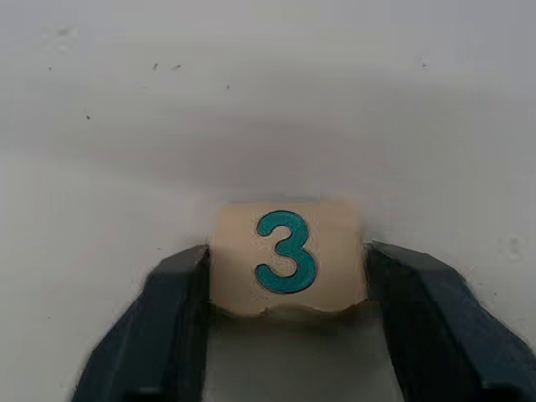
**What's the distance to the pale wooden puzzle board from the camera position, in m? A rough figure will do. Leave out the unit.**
0.10

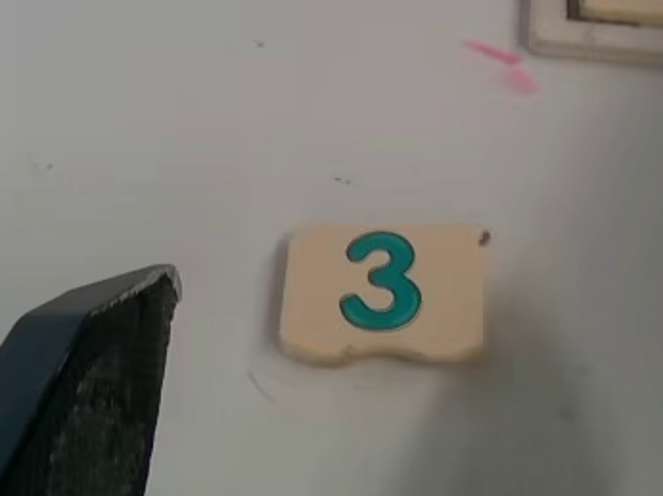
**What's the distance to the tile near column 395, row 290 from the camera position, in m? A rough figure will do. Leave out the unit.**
0.13

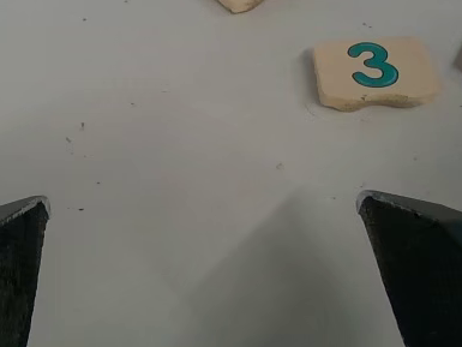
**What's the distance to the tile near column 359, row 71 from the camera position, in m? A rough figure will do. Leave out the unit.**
0.15

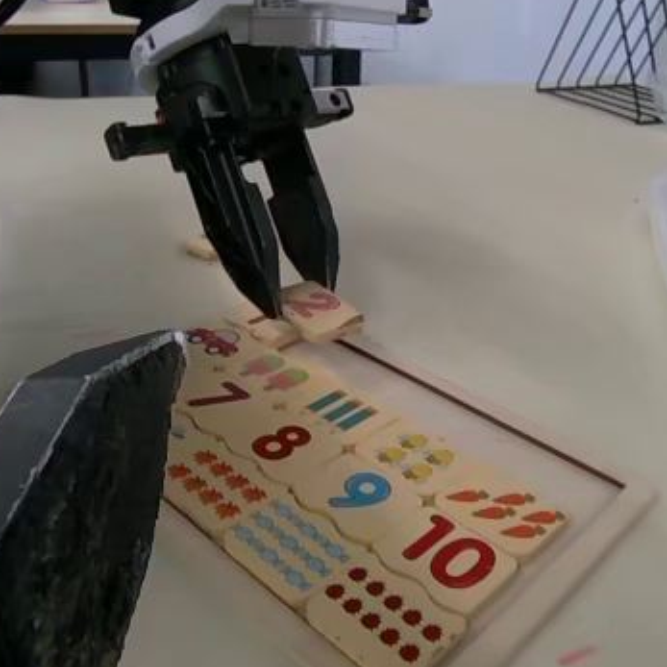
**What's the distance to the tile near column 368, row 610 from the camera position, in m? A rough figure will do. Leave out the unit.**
0.20

